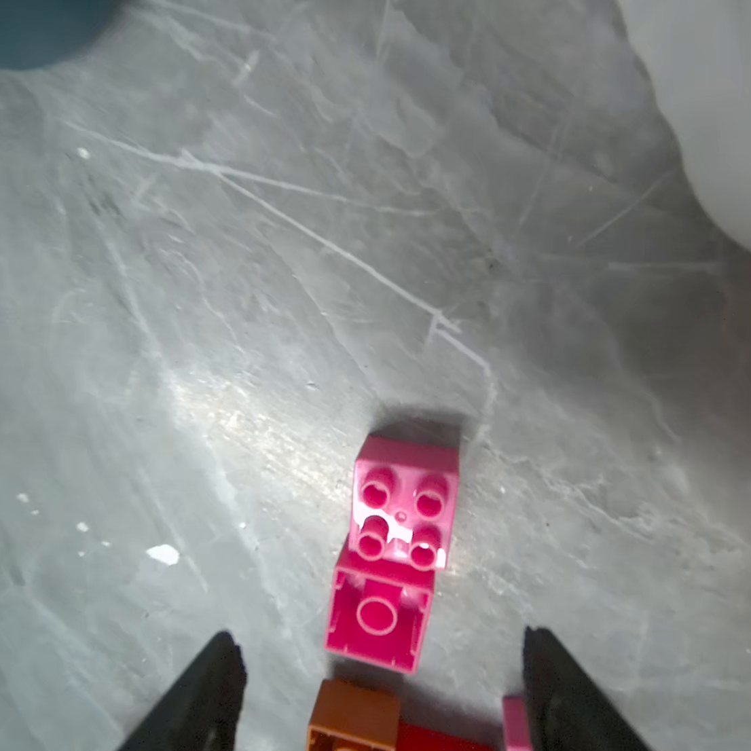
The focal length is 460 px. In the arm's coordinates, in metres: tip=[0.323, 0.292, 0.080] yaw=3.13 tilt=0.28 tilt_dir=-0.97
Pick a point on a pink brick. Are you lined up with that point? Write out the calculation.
Pink brick: at (380, 603)
Going straight down, the gripper lands at: (405, 536)
Error right in the picture ≈ -0.008 m
Error up in the picture ≈ -0.027 m
Picture right, in the arm's axes = (cos(yaw), sin(yaw)) = (cos(3.13), sin(3.13)) = (-1.000, 0.012)
Picture up, in the arm's axes = (-sin(yaw), cos(yaw)) = (-0.012, -1.000)
Move = error right * picture right + error up * picture up = -0.008 * (-1.000, 0.012) + (-0.027) * (-0.012, -1.000) = (0.008, 0.027) m
New position = tip + move = (0.323, 0.292) + (0.008, 0.027) = (0.331, 0.319) m
Length of the move = sqrt(0.008^2 + 0.027^2) = 0.028 m
Lined up (within 0.02 m)? 0.028 >= 0.02, so no
